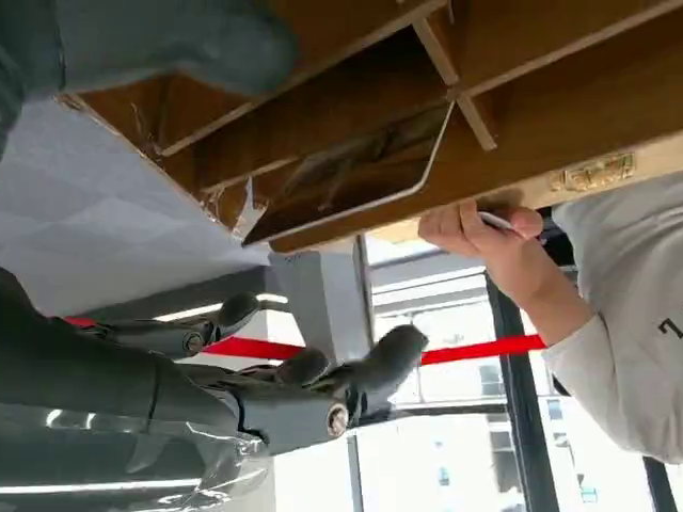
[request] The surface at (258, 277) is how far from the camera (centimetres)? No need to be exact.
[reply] 346 cm
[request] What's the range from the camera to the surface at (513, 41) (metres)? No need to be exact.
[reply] 0.13 m
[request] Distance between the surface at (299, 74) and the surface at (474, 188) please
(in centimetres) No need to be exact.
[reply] 7 cm
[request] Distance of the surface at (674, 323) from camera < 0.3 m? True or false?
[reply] False
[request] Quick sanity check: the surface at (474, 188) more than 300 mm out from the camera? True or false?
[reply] False
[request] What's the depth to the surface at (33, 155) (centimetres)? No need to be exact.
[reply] 175 cm
